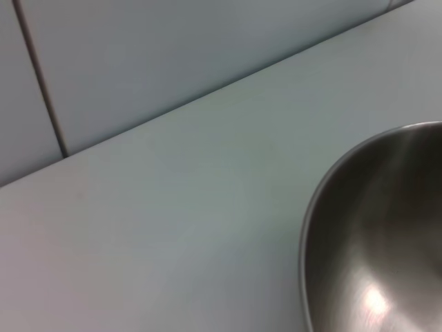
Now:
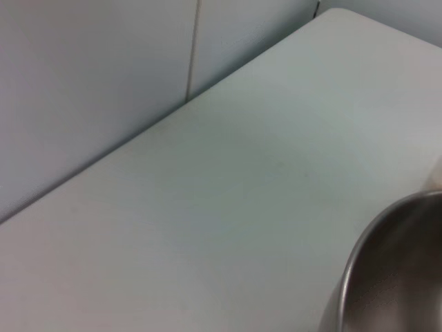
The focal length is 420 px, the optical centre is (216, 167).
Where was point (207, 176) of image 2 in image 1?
[406, 70]
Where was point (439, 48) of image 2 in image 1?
out of view
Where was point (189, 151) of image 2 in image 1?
[389, 49]
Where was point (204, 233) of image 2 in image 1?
[403, 111]
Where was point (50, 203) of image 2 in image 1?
[277, 70]
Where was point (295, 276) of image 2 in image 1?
out of view
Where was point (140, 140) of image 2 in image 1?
[346, 35]
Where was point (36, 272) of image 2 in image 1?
[271, 113]
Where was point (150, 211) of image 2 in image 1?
[357, 88]
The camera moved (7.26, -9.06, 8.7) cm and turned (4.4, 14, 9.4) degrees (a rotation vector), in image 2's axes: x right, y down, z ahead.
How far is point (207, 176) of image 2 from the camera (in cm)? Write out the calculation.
Same point in image 1: (406, 70)
Lens distortion: small
Without the rotation = (406, 70) rotated by (-4.4, -14, -9.4) degrees = (277, 90)
Disparity in y = 90 − 176 = -86 px
Pixels from centre = 90 − 167 = -77 px
Depth = (focal length × move down − pixels from centre × move ahead) / disparity = (420 × (-9.06) − (-77) × 8.7) / (-86) = (-3805.2 − (-669.9)) / (-86) = -3135.3 / (-86) = 36.5 cm
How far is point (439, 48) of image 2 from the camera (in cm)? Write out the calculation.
Same point in image 1: out of view, so can't triangulate
Depth by eye ≈ 60.8 cm
